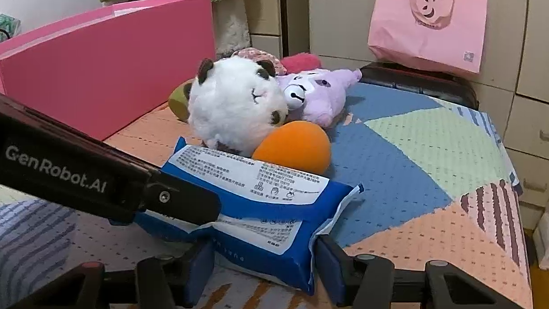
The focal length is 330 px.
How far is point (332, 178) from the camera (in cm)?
22.3
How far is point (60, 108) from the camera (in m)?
0.239
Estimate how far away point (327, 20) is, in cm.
99.1
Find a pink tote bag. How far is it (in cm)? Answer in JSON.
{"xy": [427, 19], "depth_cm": 73.1}
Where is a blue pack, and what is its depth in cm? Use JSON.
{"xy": [273, 209], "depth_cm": 16.1}
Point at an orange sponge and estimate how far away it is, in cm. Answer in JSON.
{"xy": [298, 144], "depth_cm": 20.0}
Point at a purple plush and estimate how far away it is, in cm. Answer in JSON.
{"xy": [316, 94], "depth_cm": 26.8}
